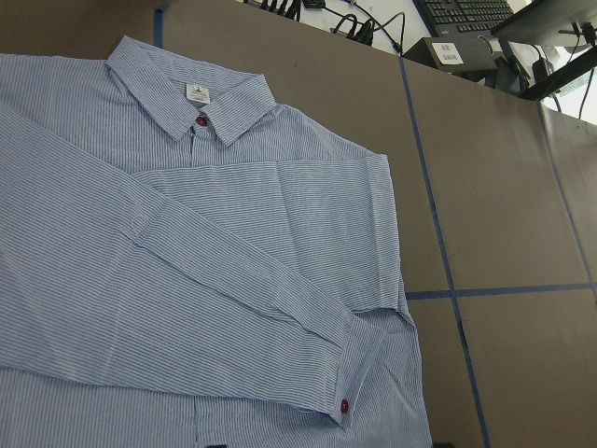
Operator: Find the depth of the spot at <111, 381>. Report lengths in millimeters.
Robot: 356 millimeters.
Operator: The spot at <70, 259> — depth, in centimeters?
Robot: 36.8 centimeters.
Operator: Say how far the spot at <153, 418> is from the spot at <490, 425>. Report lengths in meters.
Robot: 0.437 meters.
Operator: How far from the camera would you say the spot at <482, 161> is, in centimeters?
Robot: 76.3 centimeters.
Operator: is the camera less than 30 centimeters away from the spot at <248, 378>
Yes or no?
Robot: No.
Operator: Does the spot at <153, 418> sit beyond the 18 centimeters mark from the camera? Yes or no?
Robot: Yes.
